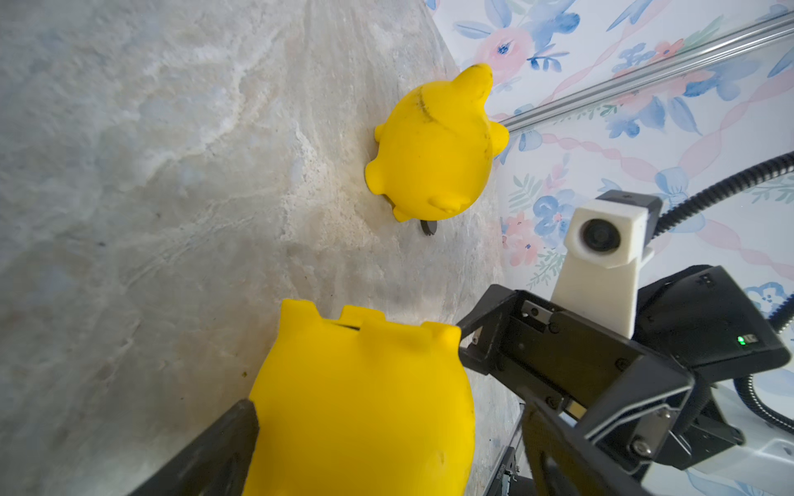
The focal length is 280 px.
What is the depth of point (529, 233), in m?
0.750
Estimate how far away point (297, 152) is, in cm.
18.5
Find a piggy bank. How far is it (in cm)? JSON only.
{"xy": [439, 140], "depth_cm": 20.8}
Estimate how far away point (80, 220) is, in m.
0.099
